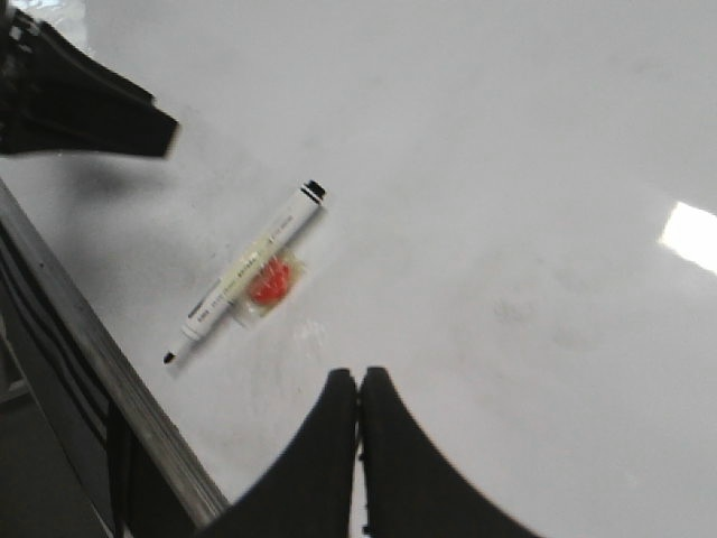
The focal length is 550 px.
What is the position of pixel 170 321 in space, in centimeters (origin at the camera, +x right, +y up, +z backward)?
(-12.3, -4.1, -35.4)

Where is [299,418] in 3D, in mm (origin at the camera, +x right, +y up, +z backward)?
(-34, -87, -297)

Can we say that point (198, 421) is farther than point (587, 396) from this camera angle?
Yes

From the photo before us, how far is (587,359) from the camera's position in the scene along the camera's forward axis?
10.01 inches

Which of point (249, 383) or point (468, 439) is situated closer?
point (468, 439)

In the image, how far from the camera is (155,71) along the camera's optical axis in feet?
1.495

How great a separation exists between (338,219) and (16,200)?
0.302m

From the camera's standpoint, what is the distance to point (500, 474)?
251mm

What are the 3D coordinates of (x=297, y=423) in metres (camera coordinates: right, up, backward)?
(-0.035, -0.090, -0.297)

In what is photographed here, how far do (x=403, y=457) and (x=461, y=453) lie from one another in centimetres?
19.7

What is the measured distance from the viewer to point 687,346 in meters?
0.241

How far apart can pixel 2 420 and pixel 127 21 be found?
1135 mm

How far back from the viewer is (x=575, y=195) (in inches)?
11.20

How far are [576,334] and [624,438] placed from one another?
4.9 cm

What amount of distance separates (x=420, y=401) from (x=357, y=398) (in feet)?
0.614

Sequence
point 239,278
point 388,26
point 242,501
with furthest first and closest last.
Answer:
point 388,26, point 239,278, point 242,501

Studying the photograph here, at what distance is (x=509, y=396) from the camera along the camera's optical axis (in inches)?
10.28

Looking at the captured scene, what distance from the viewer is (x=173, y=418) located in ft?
1.071

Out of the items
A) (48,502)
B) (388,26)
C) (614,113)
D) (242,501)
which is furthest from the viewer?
(48,502)

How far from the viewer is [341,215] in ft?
1.100

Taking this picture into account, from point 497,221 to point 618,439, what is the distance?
0.391 feet

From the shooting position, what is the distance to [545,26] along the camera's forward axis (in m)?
0.328

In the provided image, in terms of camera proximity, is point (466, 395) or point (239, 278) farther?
point (239, 278)
